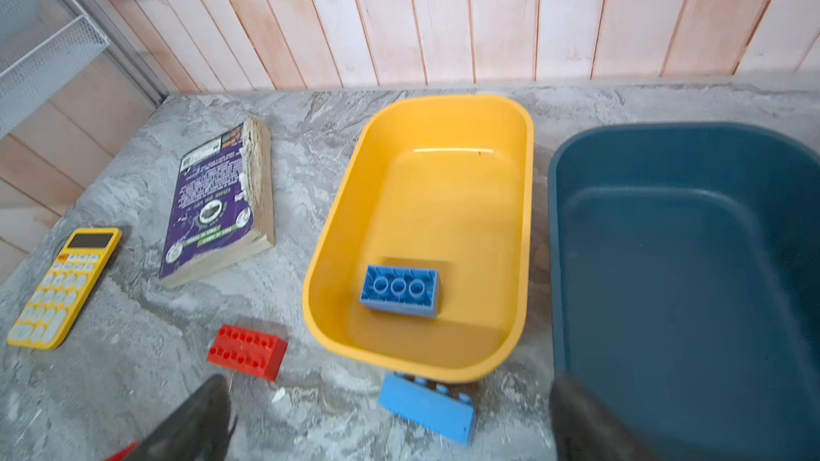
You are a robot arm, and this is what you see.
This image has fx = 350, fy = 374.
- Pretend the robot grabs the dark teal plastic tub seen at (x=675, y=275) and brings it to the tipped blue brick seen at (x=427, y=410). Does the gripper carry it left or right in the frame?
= left
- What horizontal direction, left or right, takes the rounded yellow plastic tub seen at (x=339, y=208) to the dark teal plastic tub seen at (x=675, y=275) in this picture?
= right
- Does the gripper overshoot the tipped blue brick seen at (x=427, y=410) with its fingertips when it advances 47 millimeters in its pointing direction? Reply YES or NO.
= NO
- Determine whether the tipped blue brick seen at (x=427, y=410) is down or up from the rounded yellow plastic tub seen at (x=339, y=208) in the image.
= down
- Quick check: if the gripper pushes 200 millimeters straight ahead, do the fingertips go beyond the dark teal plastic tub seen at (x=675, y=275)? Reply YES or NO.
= YES
